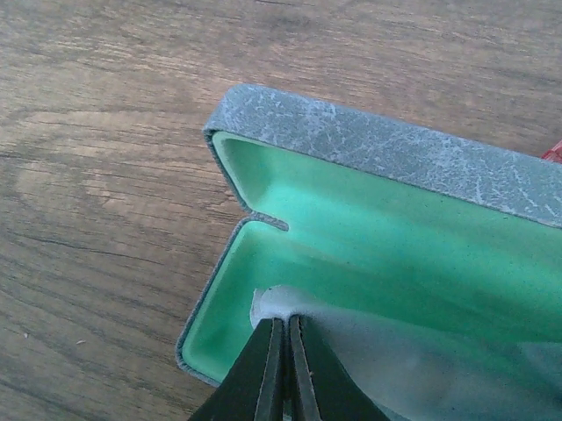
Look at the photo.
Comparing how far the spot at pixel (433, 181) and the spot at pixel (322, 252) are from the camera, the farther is the spot at pixel (322, 252).
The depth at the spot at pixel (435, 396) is four inches.
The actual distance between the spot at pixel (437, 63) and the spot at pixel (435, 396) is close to seven inches.
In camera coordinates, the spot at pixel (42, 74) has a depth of nine inches.
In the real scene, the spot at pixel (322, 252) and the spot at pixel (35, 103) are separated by eight inches, point to point.
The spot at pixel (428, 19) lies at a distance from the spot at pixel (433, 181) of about eight inches.
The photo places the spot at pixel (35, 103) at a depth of eight inches.
